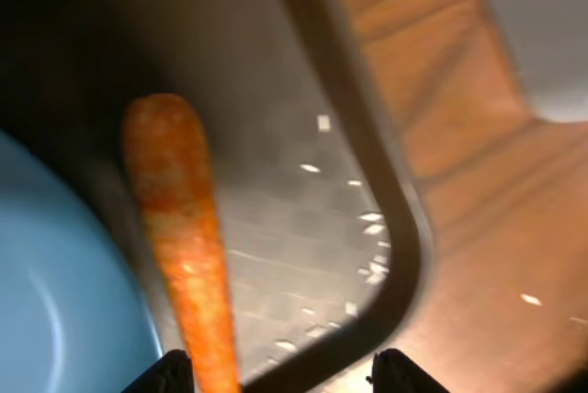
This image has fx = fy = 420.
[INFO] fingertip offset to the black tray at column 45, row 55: left 7.6 centimetres, then up 6.1 centimetres, then forward 7.6 centimetres
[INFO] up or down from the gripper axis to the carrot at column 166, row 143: up
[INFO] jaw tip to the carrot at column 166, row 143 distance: 7.5 centimetres
